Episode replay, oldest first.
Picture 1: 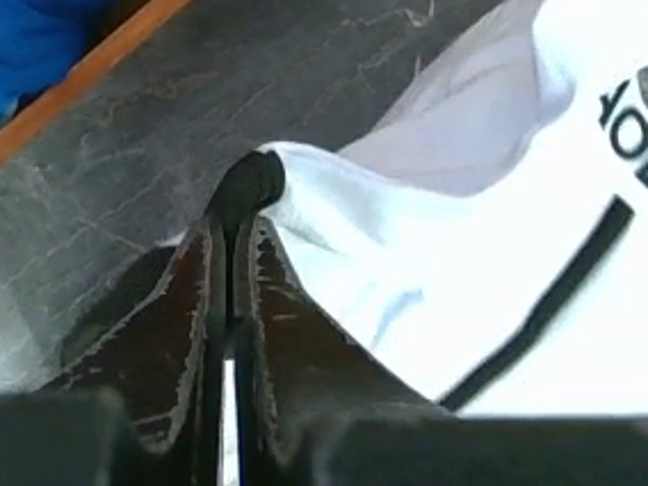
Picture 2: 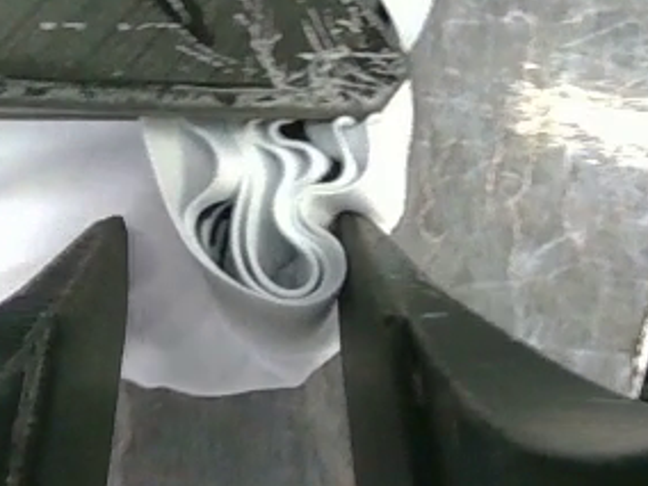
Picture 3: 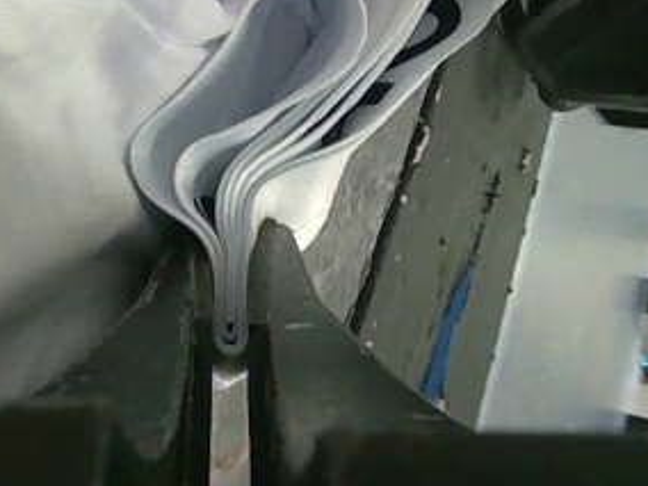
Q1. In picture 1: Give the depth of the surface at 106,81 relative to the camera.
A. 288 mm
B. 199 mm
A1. A

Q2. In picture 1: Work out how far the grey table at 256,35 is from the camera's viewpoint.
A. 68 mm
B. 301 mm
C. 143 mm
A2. B

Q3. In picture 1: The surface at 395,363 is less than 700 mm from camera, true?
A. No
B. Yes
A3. B

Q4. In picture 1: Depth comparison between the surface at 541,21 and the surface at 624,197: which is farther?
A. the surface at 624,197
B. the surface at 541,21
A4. A

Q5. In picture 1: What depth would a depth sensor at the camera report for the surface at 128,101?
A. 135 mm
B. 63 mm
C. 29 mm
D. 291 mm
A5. D

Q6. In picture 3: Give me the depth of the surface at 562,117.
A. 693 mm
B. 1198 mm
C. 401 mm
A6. C

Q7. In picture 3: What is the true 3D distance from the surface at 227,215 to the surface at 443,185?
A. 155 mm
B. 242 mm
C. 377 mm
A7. A

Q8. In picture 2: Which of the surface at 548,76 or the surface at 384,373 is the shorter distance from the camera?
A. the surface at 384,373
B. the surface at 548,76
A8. A

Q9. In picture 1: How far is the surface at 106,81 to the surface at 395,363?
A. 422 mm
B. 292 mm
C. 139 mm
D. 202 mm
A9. C

